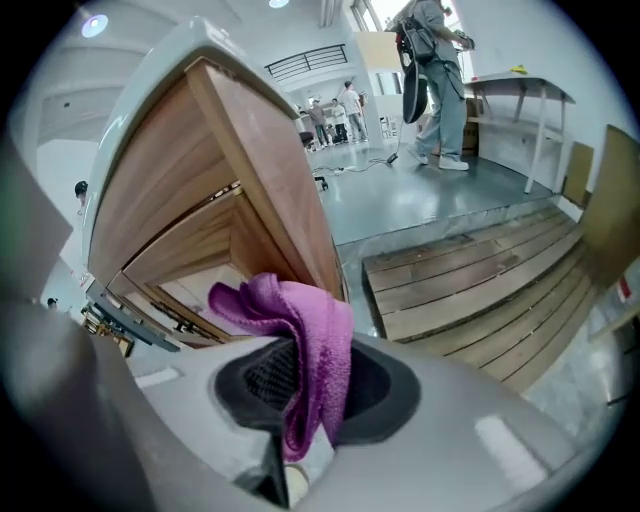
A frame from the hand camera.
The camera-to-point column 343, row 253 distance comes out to 64 centimeters.
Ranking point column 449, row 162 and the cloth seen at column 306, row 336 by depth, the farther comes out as point column 449, row 162.
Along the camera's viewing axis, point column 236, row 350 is 7 centimeters out.
